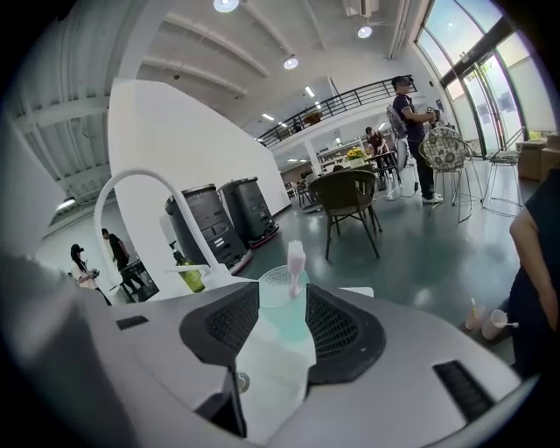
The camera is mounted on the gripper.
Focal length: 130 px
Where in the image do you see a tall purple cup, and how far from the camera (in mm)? There isn't a tall purple cup in this view.
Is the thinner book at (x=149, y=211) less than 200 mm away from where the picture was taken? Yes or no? I'd need a view that shows the thinner book, and this one doesn't.
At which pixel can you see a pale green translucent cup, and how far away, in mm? (x=282, y=309), 142 mm
